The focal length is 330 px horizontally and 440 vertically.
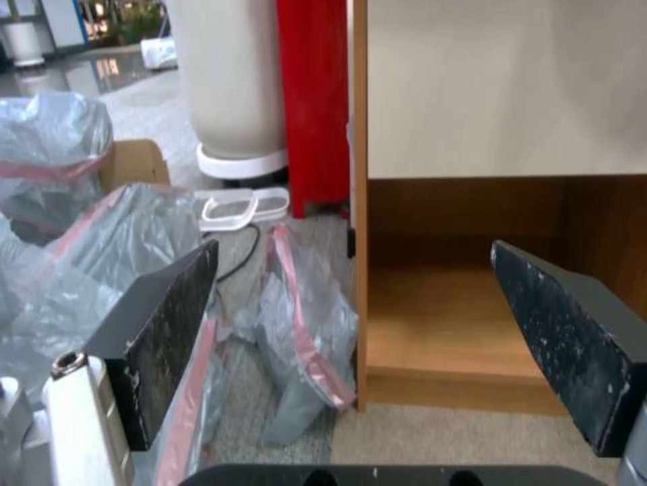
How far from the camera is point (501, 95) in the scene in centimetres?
30.0

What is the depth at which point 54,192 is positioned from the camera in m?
0.612

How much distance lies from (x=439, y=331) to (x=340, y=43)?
0.535 metres

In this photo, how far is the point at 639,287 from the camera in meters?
0.441

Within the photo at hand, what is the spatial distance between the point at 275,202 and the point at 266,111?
199 mm

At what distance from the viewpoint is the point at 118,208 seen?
52.9cm

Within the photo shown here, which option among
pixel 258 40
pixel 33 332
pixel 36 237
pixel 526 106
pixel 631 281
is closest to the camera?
pixel 526 106

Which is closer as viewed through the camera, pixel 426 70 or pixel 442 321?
pixel 426 70

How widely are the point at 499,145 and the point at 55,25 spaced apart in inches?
249.41

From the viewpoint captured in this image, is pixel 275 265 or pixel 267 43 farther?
pixel 267 43

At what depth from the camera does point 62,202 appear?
631 mm

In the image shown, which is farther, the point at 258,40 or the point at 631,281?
the point at 258,40

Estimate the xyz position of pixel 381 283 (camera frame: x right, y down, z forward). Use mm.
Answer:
(101, 54, 575)

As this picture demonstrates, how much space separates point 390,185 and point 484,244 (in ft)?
0.666

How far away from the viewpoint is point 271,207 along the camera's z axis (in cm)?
96.8

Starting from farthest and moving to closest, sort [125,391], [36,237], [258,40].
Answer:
[258,40] → [36,237] → [125,391]

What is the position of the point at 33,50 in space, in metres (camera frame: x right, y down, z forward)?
(-3.723, -1.834, 4.169)

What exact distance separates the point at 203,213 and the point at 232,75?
29.7 centimetres

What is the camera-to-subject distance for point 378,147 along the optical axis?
33.4 centimetres

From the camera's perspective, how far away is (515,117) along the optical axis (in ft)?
1.004

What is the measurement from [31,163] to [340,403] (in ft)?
2.015

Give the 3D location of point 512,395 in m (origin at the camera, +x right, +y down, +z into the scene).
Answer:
(0.260, 0.159, 0.447)

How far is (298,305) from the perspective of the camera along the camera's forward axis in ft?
1.417
